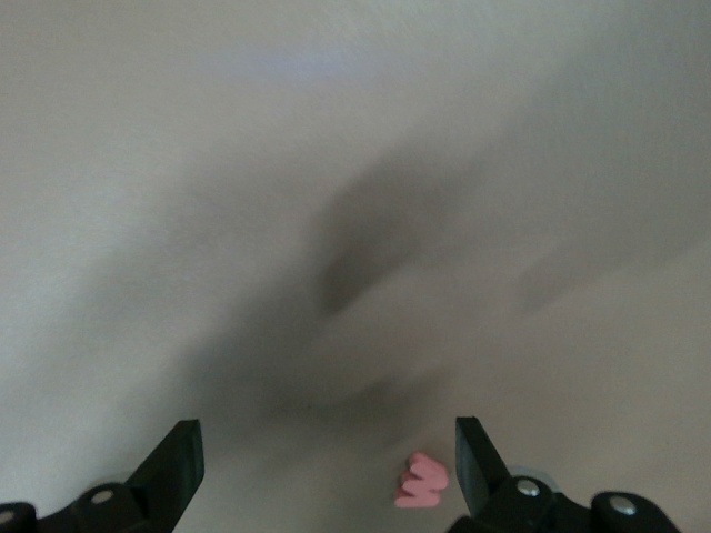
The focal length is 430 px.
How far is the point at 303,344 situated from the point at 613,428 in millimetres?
174

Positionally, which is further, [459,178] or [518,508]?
[459,178]

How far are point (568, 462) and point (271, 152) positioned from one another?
9.08 inches

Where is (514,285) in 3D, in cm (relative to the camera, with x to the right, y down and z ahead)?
(7.4, 0.8, 20.2)

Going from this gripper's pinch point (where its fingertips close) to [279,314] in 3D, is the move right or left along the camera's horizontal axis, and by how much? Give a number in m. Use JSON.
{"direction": "left", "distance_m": 0.028}

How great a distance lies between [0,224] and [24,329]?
56mm

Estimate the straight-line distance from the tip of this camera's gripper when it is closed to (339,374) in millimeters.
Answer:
60

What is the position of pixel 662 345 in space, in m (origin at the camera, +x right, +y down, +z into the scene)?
(0.152, 0.039, 0.212)

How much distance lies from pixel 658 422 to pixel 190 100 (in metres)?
0.282

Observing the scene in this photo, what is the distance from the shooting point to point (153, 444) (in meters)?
0.246

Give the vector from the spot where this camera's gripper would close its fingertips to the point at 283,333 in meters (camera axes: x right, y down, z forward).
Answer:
(-0.026, -0.027, 0.052)

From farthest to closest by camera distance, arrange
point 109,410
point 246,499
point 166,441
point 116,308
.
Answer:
point 246,499
point 109,410
point 116,308
point 166,441

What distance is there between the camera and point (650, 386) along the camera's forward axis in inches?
8.71

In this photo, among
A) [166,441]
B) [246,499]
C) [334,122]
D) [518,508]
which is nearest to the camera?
[518,508]

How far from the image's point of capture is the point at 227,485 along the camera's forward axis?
0.257 m

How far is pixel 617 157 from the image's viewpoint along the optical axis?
7.05 inches

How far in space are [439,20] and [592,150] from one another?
8.2cm

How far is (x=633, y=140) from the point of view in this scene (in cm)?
17.7

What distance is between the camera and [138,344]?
0.725ft

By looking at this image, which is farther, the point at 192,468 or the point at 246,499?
the point at 246,499

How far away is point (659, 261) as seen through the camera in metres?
0.196

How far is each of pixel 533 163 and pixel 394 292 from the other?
0.083 meters

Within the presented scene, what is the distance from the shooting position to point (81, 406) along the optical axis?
0.780 feet

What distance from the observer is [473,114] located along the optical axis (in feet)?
0.574

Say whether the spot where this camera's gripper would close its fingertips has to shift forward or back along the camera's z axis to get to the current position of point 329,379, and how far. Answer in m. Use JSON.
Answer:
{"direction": "forward", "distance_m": 0.061}

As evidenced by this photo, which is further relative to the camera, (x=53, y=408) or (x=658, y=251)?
(x=53, y=408)

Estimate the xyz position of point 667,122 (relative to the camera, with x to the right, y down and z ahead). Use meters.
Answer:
(0.126, -0.059, 0.174)
